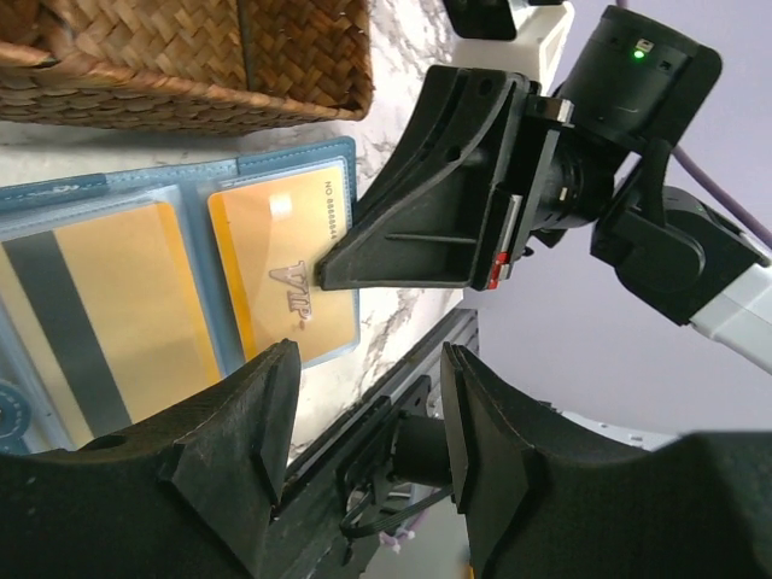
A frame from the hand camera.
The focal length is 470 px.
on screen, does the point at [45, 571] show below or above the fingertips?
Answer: below
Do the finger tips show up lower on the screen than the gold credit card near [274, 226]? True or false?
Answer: true
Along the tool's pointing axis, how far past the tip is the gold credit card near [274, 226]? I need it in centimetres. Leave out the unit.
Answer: 5.6
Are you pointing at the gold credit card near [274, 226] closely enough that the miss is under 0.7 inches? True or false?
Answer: false
